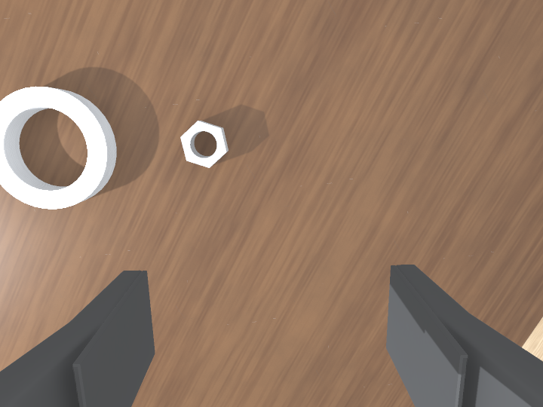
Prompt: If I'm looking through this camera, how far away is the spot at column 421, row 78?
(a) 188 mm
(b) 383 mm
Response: b

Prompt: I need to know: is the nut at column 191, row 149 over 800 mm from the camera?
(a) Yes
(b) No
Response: b

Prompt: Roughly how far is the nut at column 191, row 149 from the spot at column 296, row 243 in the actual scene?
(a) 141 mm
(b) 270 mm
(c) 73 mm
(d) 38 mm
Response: a

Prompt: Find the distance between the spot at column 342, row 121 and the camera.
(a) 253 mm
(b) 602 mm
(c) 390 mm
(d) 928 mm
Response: c

